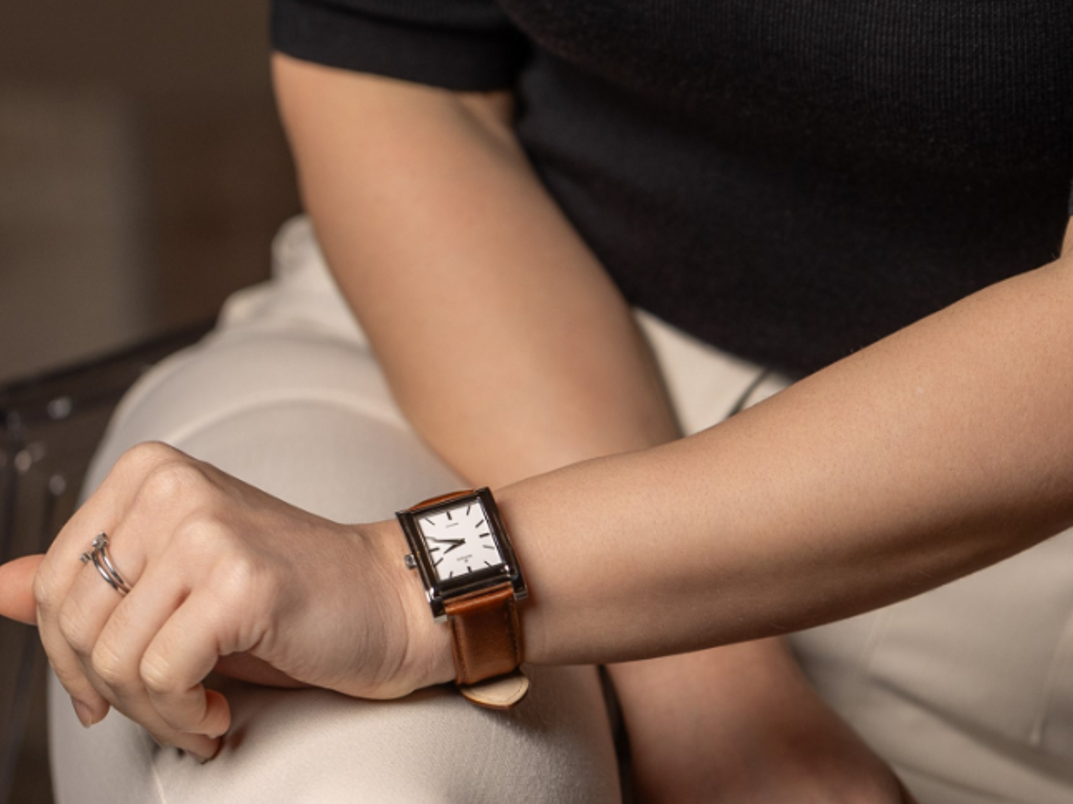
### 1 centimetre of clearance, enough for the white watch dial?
No

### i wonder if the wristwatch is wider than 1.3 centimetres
Yes

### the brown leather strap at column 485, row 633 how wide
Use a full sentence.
A grasp on the brown leather strap at column 485, row 633 requires a jaw opening of about 1.9 centimetres.

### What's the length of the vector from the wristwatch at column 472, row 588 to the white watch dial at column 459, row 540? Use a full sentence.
Between the wristwatch at column 472, row 588 and the white watch dial at column 459, row 540, the distance is 1.7 centimetres.

